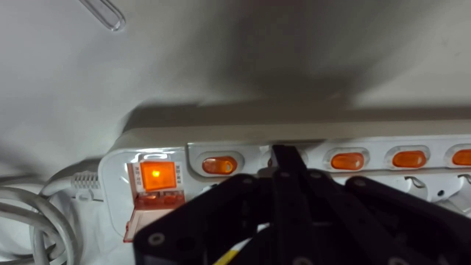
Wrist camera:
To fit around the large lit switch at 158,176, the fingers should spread 2.1 centimetres.
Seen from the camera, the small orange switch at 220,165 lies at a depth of 16.6 centimetres.
